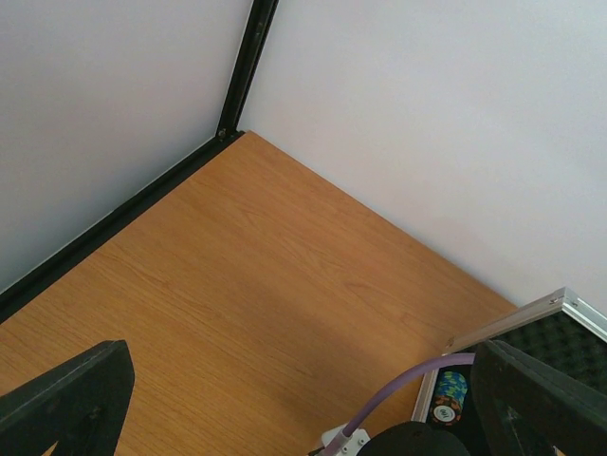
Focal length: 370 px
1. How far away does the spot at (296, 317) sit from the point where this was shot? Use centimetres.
52.3
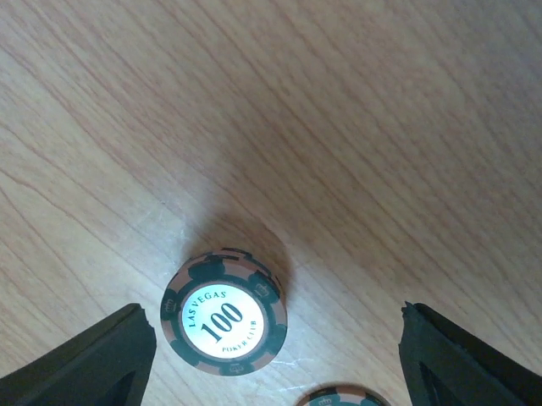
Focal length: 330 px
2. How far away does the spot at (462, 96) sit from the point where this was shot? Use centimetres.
9.4
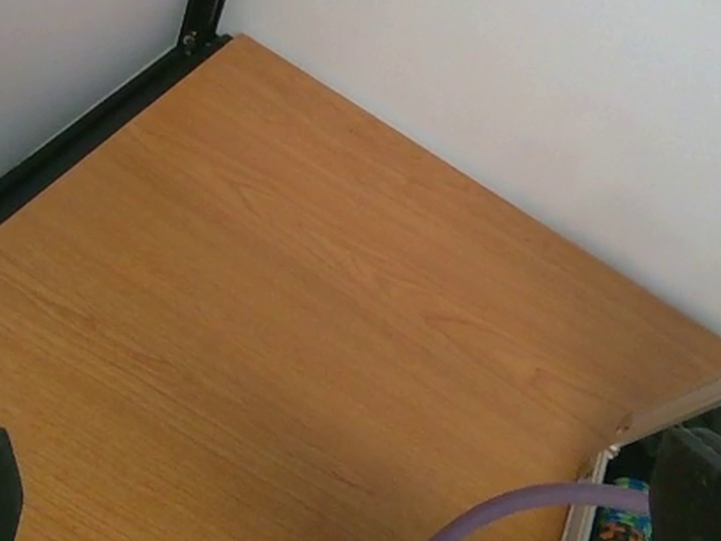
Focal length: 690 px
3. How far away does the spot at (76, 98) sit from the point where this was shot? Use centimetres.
60.6
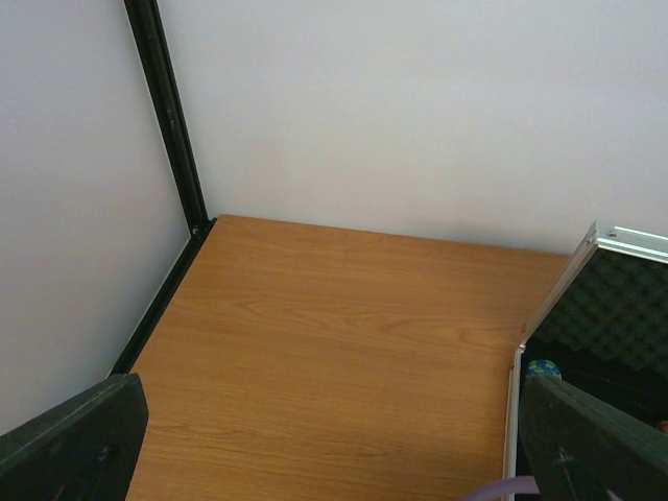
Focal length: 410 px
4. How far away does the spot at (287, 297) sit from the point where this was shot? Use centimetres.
60.5
